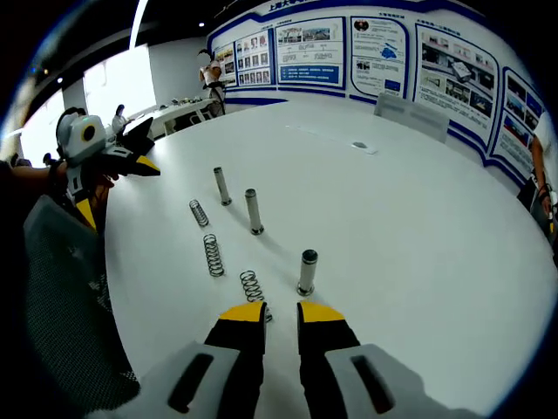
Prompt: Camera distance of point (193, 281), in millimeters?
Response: That's 175 millimeters.

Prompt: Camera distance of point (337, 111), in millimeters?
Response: That's 790 millimeters.

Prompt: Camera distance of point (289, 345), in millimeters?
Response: That's 129 millimeters.

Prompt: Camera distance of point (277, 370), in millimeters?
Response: That's 111 millimeters.

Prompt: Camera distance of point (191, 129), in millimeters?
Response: That's 642 millimeters.

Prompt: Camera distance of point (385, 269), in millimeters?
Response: That's 178 millimeters.

